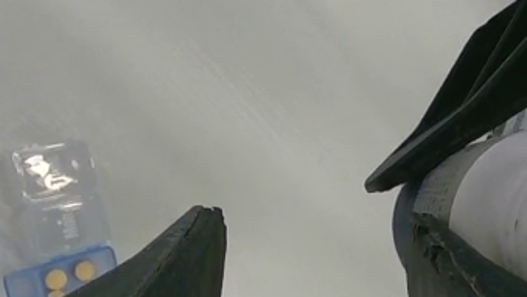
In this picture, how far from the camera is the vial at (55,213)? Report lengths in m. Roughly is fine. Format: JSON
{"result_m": 0.30}
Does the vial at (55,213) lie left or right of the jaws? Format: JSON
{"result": "left"}
